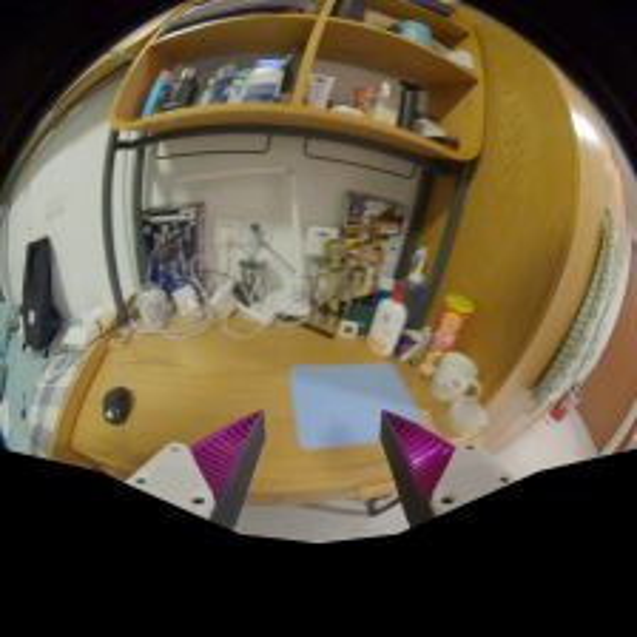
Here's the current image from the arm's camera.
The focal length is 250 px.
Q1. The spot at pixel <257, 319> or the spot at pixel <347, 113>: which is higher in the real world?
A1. spot at pixel <347, 113>

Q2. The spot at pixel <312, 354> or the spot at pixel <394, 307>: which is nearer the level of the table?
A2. spot at pixel <312, 354>

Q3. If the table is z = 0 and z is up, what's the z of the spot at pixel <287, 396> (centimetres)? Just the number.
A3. 0

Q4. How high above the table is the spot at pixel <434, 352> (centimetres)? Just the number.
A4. 8

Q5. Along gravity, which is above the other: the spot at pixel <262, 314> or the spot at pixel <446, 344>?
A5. spot at pixel <446, 344>

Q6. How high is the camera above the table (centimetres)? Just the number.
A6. 41

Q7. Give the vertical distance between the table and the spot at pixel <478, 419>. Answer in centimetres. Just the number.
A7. 4

